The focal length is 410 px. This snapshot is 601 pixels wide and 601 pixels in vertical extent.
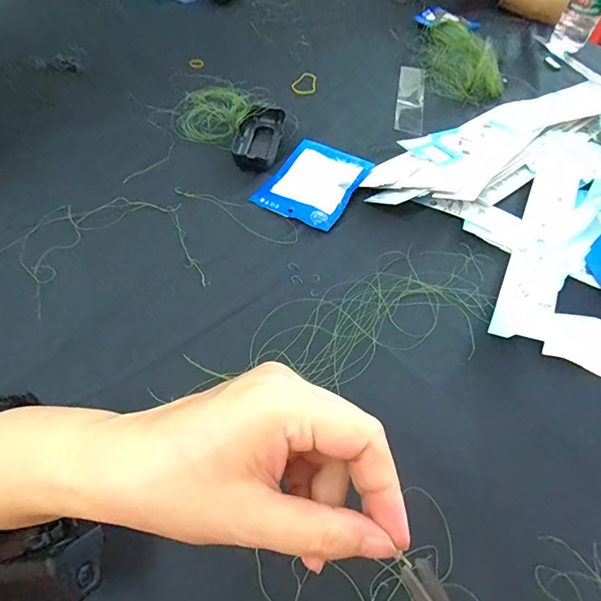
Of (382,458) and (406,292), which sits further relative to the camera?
(406,292)

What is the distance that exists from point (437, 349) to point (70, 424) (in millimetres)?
286

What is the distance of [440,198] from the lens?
0.453m

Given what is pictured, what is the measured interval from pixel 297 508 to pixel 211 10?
2.703ft

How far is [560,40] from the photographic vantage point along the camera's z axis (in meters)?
0.754

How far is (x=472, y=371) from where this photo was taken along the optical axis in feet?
1.164

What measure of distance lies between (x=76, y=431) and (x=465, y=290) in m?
0.349

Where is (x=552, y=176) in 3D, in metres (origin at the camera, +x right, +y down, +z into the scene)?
(0.304, -0.150, 0.494)

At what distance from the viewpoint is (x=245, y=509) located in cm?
15.6

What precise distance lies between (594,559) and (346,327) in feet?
0.776

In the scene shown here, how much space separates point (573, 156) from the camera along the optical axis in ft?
1.668

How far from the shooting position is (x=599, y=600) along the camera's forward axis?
0.260 metres

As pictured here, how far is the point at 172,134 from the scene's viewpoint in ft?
1.676

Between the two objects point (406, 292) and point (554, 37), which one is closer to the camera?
point (406, 292)

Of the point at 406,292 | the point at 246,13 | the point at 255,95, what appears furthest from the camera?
the point at 246,13

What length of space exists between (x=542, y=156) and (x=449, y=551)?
469mm

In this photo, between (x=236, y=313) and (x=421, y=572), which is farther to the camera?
(x=236, y=313)

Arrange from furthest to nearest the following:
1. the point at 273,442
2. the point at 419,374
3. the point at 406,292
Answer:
the point at 406,292 > the point at 419,374 > the point at 273,442

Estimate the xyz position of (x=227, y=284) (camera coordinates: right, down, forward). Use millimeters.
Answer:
(-69, -15, 389)

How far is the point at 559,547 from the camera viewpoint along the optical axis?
278mm

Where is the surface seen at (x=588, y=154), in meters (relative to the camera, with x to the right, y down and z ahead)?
(0.359, -0.182, 0.509)

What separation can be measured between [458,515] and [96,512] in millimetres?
239

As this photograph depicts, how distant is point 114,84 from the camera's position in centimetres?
64.2
